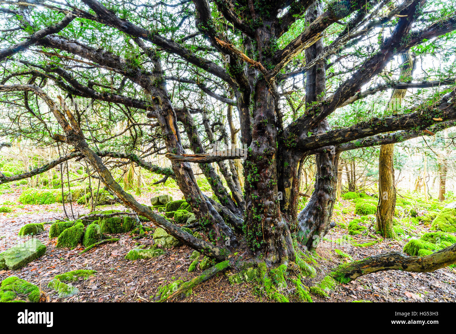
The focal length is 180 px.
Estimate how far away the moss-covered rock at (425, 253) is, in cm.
437.1
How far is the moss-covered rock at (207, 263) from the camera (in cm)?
380.9
